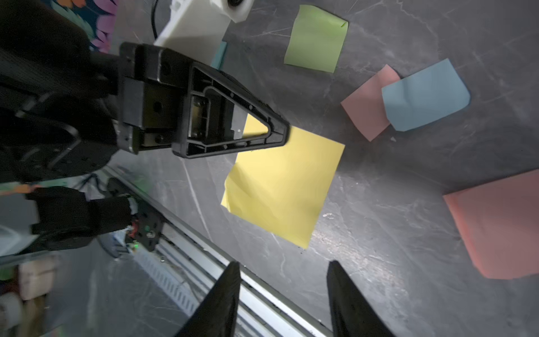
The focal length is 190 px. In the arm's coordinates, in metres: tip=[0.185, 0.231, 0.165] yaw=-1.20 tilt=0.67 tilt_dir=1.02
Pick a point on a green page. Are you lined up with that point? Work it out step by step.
Green page: pixel (319, 29)
Going straight down, the gripper lands at: (307, 242)
Gap right in the picture ~ -0.015 m, after correcting for the viewing angle (in raw pixels, the point is right of the landing spot)
Gap up in the picture ~ 0.225 m
Picture right, in the arm's axes = (cos(yaw), sin(yaw)) = (cos(-1.20), sin(-1.20)) = (0.362, -0.932)
Picture up, in the arm's axes = (-sin(yaw), cos(yaw)) = (0.932, 0.362)
Move = gap right * picture right + gap up * picture up = -0.015 * (0.362, -0.932) + 0.225 * (0.932, 0.362) = (0.204, 0.095) m
New position = tip + move = (0.185, 0.231) + (0.204, 0.095) = (0.389, 0.326) m
Length of the move = sqrt(0.204**2 + 0.095**2) = 0.225 m
Lined up (within 0.02 m)? 0.225 >= 0.02, so no
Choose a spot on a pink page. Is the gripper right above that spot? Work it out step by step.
Pink page: pixel (362, 104)
Going straight down, the gripper lands at: (307, 242)
Gap right in the picture ~ 0.036 m
Gap up in the picture ~ 0.125 m
Picture right, in the arm's axes = (cos(yaw), sin(yaw)) = (cos(-1.20), sin(-1.20)) = (0.362, -0.932)
Picture up, in the arm's axes = (-sin(yaw), cos(yaw)) = (0.932, 0.362)
Move = gap right * picture right + gap up * picture up = 0.036 * (0.362, -0.932) + 0.125 * (0.932, 0.362) = (0.130, 0.012) m
New position = tip + move = (0.185, 0.231) + (0.130, 0.012) = (0.315, 0.243) m
Length of the move = sqrt(0.130**2 + 0.012**2) = 0.131 m
Lined up (within 0.02 m)? 0.131 >= 0.02, so no
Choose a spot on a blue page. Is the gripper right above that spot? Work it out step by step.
Blue page: pixel (431, 94)
Going straight down, the gripper lands at: (307, 242)
Gap right in the picture ~ 0.101 m
Gap up in the picture ~ 0.125 m
Picture right, in the arm's axes = (cos(yaw), sin(yaw)) = (cos(-1.20), sin(-1.20)) = (0.362, -0.932)
Picture up, in the arm's axes = (-sin(yaw), cos(yaw)) = (0.932, 0.362)
Move = gap right * picture right + gap up * picture up = 0.101 * (0.362, -0.932) + 0.125 * (0.932, 0.362) = (0.153, -0.049) m
New position = tip + move = (0.185, 0.231) + (0.153, -0.049) = (0.338, 0.182) m
Length of the move = sqrt(0.153**2 + (-0.049)**2) = 0.161 m
Lined up (within 0.02 m)? 0.161 >= 0.02, so no
